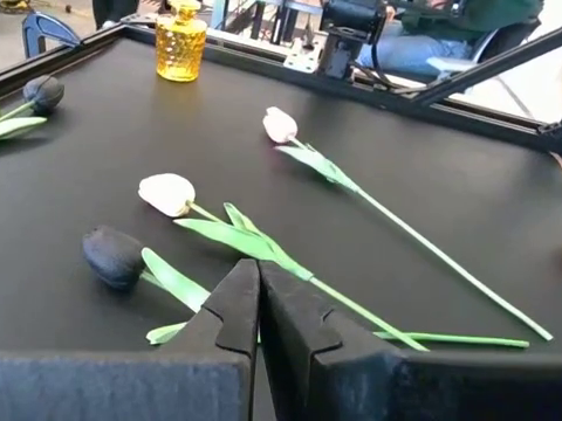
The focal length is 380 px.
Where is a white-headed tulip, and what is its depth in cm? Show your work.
Pixel: (168, 194)
Edges: (158, 210), (176, 174)
Apparent size = √((176 − 158)² + (210 − 174)²) = 40 px
Physical size ≈ 3.6 cm
Depth = focal length × physical size / apparent size = 380 × 3.6 / 40 = 34.2 cm
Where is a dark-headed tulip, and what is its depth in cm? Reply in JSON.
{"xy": [112, 256], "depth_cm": 24.3}
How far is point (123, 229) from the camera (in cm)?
30.4
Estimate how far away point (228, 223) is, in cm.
32.8
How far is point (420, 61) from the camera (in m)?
1.666
